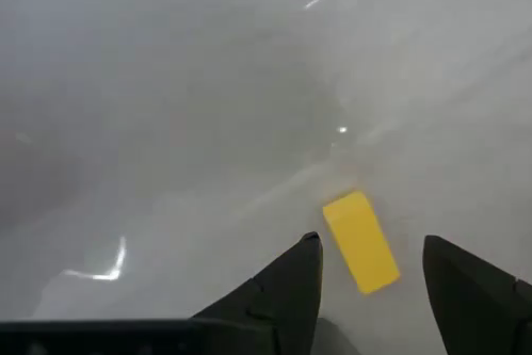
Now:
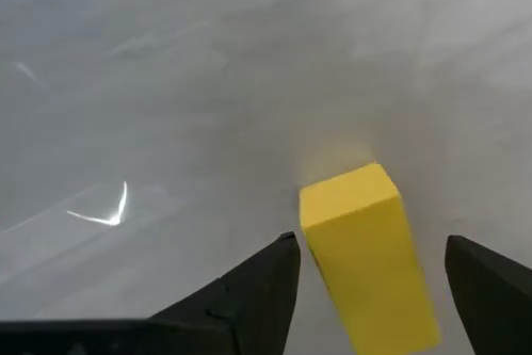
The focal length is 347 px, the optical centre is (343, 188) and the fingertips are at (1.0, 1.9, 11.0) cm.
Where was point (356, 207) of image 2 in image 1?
[350, 213]
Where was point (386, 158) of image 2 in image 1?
[363, 185]
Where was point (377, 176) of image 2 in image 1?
[359, 198]
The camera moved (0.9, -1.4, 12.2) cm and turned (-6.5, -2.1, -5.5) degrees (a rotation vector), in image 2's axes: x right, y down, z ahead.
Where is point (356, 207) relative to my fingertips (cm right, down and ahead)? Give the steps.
Match in image 1: (350, 213)
Lens distortion: small
Corrected for the turn = (350, 213) rotated by (6.5, 2.1, 5.5) degrees = (362, 175)
Shift in y = 175 − 207 = -32 px
Pixels from centre = 175 − 188 = -13 px
Depth = (focal length × move down − pixels from centre × move ahead) / shift = (347 × (-1.4) − (-13) × 12.2) / (-32) = (-485.8 − (-158.6)) / (-32) = -327.2 / (-32) = 10.2 cm
Right of the camera = (x − centre x) × depth / focal length = (356 − 343) × 10.2 / 347 = 0.4 cm
Down from the camera = (y − centre y) × depth / focal length = (207 − 188) × 10.2 / 347 = 0.6 cm
Offset = (right, down, depth) − fingertips = (0.4, 0.6, 10.2) − (1.0, 1.9, 11.0) = (-0.6, -1.3, -0.8) cm
Between the fingers? maybe
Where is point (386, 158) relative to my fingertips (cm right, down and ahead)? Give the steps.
Match in image 1: (363, 185)
Lens distortion: small, but there's too little parallax to triangulate reliably
Depth by eye ≈ 12.3 cm
Right of the camera = (x − centre x) × depth / focal length = (386 − 343) × 12.3 / 347 = 1.5 cm
Down from the camera = (y − centre y) × depth / focal length = (158 − 188) × 12.3 / 347 = -1.1 cm
Offset = (right, down, depth) − fingertips = (1.5, -1.1, 12.3) − (1.0, 1.9, 11.0) = (0.5, -3.0, 1.3) cm
Between the fingers? no
